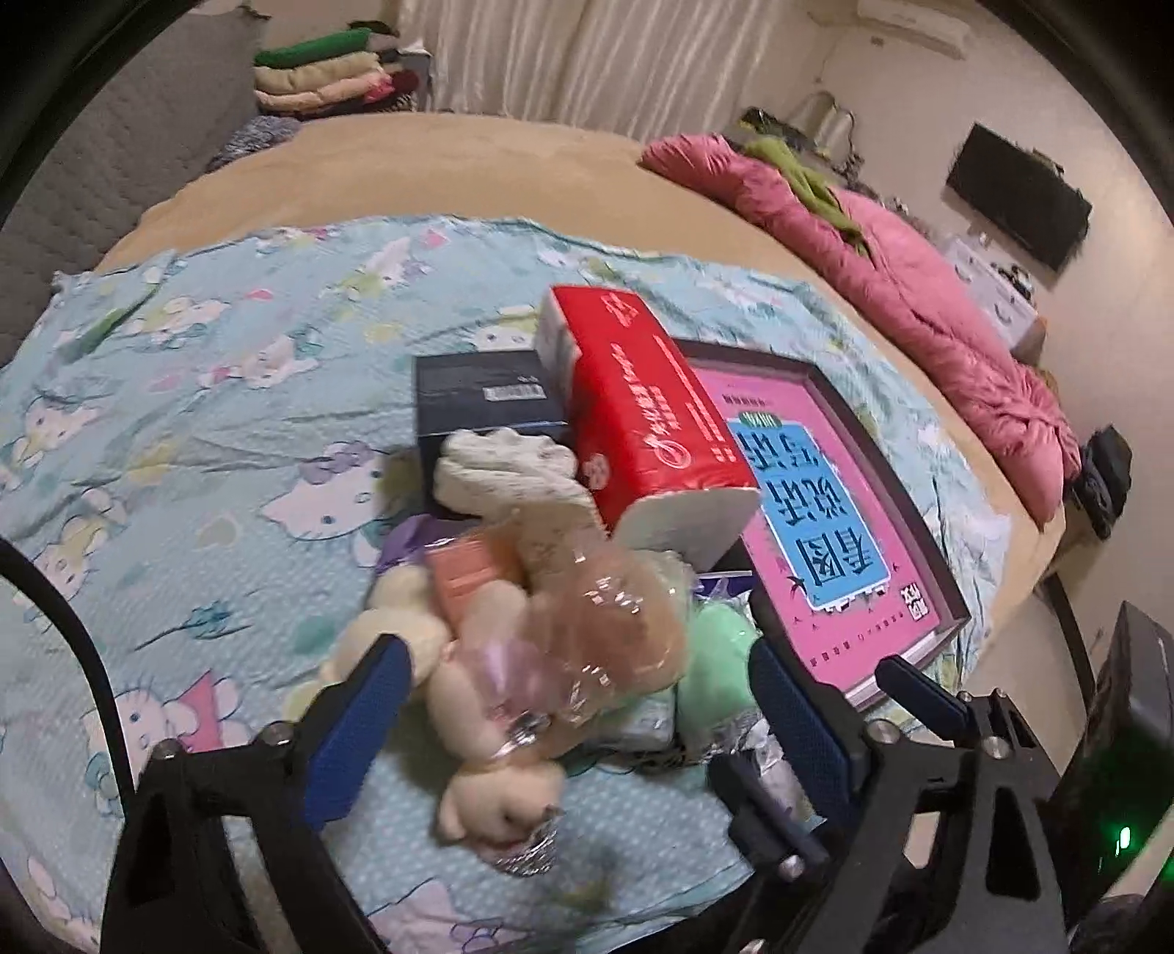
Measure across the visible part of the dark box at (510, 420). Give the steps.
Physical size: about 7.3 cm
Opposite edges: (417, 434), (564, 412)
Size in pixels = sqrt((564 - 417)^2 + (434 - 412)^2) = 149 px
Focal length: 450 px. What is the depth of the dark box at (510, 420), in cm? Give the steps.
Distance = focal length * physical size / size in pixels = 450 * 7.3 / 149 = 22.0 cm
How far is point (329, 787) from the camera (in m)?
0.063
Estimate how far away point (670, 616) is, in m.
0.141
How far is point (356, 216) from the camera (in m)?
0.430
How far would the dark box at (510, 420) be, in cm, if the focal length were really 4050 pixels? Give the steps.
Distance = focal length * physical size / size in pixels = 4050 * 7.3 / 149 = 198.4 cm
